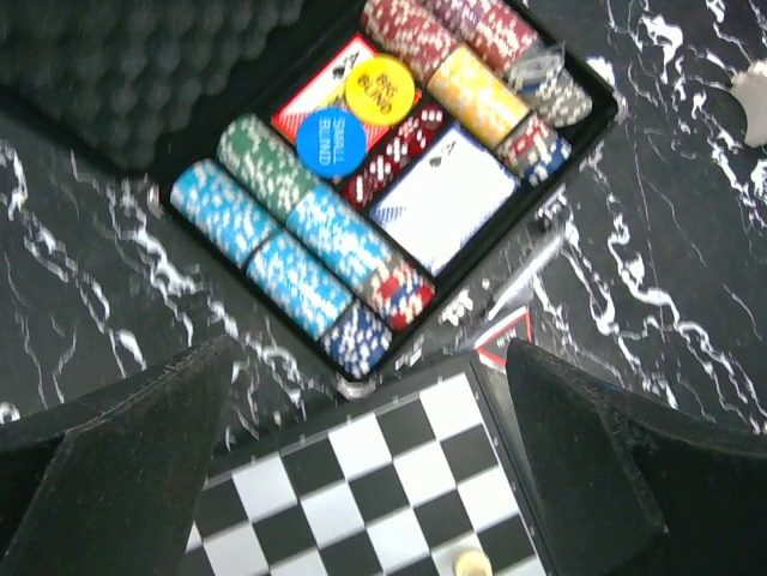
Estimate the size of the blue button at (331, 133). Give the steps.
Physical size ~ 5.0 cm
Edge pixels: (331, 108), (331, 178)
Size in the image = 178 - 108 = 70 px
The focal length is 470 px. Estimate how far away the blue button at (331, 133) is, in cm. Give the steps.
Distance from the camera = focal length * physical size / size in the image = 470 * 5.0 / 70 = 33.6 cm
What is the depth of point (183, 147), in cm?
31.8
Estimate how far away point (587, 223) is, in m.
0.374
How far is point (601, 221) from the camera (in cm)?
37.5
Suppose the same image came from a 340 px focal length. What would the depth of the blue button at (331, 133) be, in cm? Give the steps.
Distance from the camera = focal length * physical size / size in the image = 340 * 5.0 / 70 = 24.3 cm
